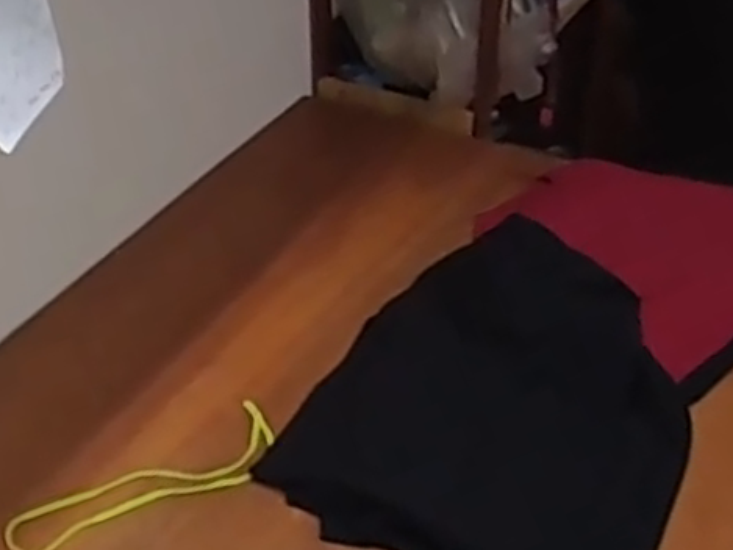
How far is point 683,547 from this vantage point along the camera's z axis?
1090 millimetres

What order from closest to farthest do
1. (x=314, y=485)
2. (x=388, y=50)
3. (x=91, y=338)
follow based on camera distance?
1. (x=314, y=485)
2. (x=91, y=338)
3. (x=388, y=50)

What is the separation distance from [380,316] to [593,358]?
0.261 m

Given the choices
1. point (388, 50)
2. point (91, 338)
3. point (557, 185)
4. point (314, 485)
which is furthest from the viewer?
point (388, 50)

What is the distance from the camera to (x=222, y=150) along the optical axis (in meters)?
1.732

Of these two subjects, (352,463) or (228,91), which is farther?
(228,91)

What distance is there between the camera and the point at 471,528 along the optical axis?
1.100m

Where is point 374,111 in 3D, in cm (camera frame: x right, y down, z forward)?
(0.9, -29.3, 184.1)

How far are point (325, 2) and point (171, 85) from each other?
40.7cm

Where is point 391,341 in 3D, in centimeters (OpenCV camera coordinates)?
(2.6, 7.7, 127.4)

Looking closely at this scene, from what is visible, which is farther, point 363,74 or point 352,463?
point 363,74

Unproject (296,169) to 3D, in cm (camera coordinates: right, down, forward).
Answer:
(-12.2, -17.9, 172.5)

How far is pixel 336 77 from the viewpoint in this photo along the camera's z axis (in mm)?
1881

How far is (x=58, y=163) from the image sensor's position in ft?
4.644

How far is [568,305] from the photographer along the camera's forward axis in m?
1.248

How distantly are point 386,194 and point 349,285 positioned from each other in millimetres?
238

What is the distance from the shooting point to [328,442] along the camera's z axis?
1179 mm

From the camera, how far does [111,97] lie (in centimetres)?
147.2

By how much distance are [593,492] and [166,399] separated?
1.622ft

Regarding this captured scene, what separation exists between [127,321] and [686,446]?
0.708m

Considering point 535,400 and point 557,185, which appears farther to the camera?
point 557,185

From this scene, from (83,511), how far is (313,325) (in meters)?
0.403

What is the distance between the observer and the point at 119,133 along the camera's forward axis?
1.504m
